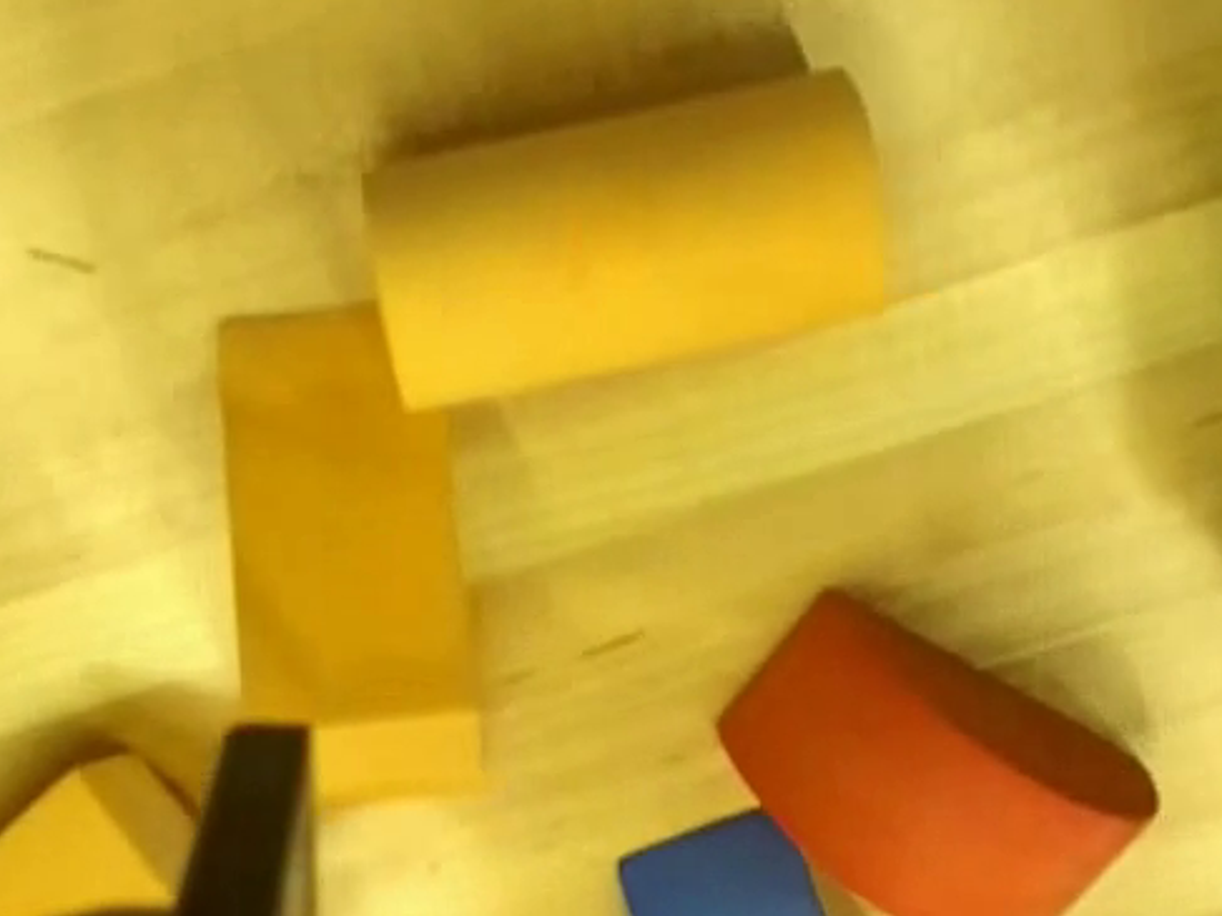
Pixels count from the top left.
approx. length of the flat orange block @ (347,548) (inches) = 3
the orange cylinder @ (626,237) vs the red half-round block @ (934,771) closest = orange cylinder
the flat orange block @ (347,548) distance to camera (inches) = 12
